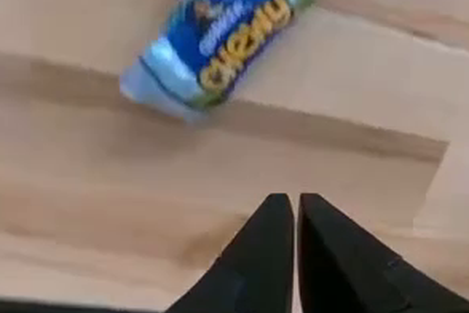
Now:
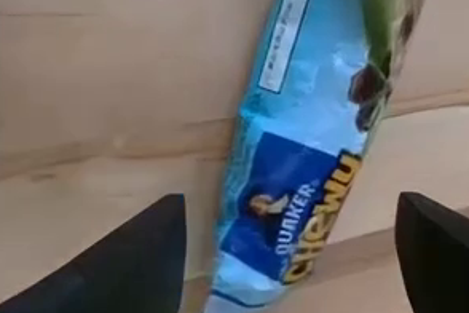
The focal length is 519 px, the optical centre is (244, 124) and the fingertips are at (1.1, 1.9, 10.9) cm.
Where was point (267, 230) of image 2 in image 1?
[198, 28]
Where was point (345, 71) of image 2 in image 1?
out of view
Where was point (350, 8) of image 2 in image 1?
out of view
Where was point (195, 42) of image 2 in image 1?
out of view
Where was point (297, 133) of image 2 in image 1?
out of view
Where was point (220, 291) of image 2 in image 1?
[147, 62]
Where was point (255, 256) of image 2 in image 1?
[183, 46]
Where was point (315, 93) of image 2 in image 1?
out of view
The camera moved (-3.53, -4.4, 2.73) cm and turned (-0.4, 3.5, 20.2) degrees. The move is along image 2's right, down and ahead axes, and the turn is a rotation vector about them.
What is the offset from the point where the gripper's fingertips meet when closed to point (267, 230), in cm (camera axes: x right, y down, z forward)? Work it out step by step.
Same point in image 1: (198, 28)
Lens distortion: small
With the camera's turn undone = (198, 28) rotated by (0.4, -3.5, -20.2) degrees = (135, 51)
Parallax in y = 51 − 230 = -179 px
Pixels from centre = 51 − 124 = -73 px
Depth = (focal length × move down − pixels from centre × move ahead) ÷ parallax = (519 × (-4.4) − (-73) × 2.73) ÷ (-179) = (-2283.6 − (-199.29)) ÷ (-179) = -2084.31 ÷ (-179) = 11.6 cm
Right of the camera = (x − centre x) × depth ÷ focal length = (267 − 244) × 11.6 ÷ 519 = 0.5 cm
Down from the camera = (y − centre y) × depth ÷ focal length = (230 − 124) × 11.6 ÷ 519 = 2.4 cm
Offset = (right, down, depth) − fingertips = (0.5, 2.4, 11.6) − (1.1, 1.9, 10.9) = (-0.6, 0.5, 0.7) cm
Between the fingers? yes
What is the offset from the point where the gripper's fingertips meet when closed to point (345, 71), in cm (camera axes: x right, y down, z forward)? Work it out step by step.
Same point in image 1: out of view, so can't triangulate
Depth ≈ 11.7 cm
Right of the camera = (x − centre x) × depth ÷ focal length = (345 − 244) × 11.7 ÷ 519 = 2.3 cm
Down from the camera = (y − centre y) × depth ÷ focal length = (71 − 124) × 11.7 ÷ 519 = -1.2 cm
Offset = (right, down, depth) − fingertips = (2.3, -1.2, 11.7) − (1.1, 1.9, 10.9) = (1.2, -3.1, 0.8) cm
Between the fingers? no
